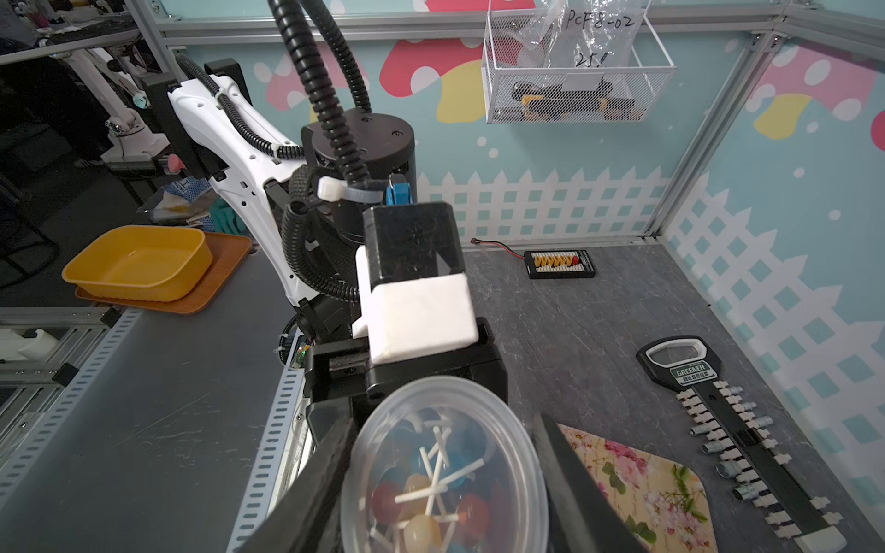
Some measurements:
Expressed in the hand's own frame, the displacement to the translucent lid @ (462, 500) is one centimetre right, one centimetre down and one centimetre back.
